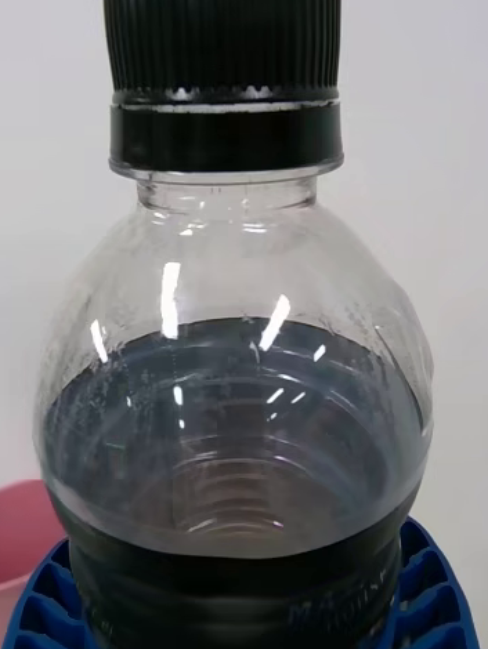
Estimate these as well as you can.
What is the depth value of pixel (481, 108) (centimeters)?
33.9 cm
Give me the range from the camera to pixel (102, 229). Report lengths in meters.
0.427 m
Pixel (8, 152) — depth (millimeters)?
435 mm
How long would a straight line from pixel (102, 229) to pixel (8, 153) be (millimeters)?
100 mm
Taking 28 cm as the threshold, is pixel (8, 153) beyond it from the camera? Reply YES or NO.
YES
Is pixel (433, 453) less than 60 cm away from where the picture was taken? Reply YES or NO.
YES
